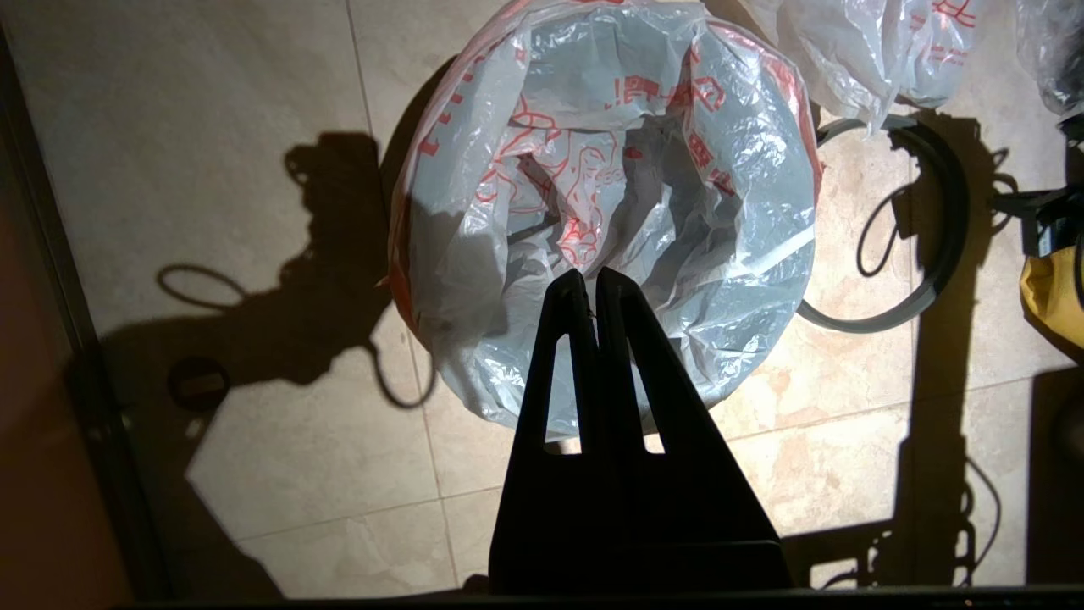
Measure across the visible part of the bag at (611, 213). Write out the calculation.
Actual size ≈ 25.7 cm
Opposite edges: (392, 213), (812, 213)
Size in the image = 812 - 392 = 420 px
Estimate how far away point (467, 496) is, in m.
0.640
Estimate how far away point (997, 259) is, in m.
0.684
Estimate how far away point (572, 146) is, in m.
0.386
